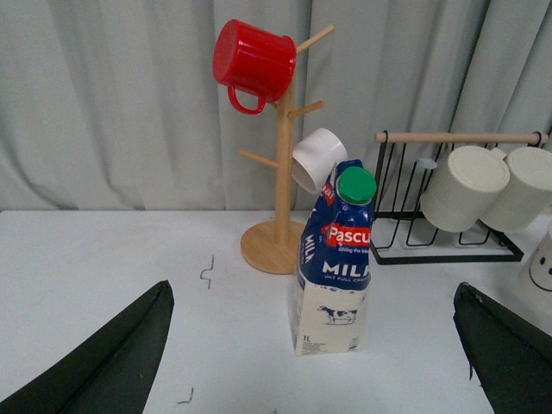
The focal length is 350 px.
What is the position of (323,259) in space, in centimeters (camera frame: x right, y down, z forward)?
(3.9, 3.9, 28.4)

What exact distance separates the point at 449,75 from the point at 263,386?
485 millimetres

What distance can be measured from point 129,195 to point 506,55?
0.62 meters

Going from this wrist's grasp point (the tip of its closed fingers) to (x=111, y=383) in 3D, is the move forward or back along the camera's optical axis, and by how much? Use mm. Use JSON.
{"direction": "back", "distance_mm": 32}

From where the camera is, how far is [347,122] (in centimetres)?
51.9

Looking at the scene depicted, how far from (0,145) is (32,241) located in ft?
0.51

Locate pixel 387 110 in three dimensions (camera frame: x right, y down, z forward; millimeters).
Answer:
(171, -155, 524)

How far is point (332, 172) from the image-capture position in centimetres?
32.7

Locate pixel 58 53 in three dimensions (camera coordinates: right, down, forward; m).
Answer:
(-0.283, -0.207, 0.443)

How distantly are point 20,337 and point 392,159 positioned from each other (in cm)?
55.0

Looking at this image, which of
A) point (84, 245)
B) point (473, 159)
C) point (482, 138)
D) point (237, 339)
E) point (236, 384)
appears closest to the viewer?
point (236, 384)

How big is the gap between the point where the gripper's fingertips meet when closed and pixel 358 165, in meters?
0.21

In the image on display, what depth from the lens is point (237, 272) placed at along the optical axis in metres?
0.49

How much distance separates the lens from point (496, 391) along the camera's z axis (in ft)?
0.27

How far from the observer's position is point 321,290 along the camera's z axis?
300 millimetres

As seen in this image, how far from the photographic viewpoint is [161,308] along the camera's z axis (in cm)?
9.1

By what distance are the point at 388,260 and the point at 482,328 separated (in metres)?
0.44

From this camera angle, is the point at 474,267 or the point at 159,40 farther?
the point at 474,267

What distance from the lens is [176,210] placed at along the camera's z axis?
62.9 centimetres

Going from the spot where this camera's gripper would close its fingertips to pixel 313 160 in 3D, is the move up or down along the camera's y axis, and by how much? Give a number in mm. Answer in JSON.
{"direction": "up", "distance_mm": 89}

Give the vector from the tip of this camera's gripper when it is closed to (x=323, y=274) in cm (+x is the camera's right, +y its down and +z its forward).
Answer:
(3.1, 3.1, 18.7)

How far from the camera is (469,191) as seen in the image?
411 mm

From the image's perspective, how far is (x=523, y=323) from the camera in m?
0.08

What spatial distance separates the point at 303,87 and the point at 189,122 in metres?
0.17

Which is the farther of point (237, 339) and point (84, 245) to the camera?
point (84, 245)

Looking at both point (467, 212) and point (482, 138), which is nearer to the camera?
point (467, 212)

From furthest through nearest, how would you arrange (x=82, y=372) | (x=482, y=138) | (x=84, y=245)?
1. (x=84, y=245)
2. (x=482, y=138)
3. (x=82, y=372)
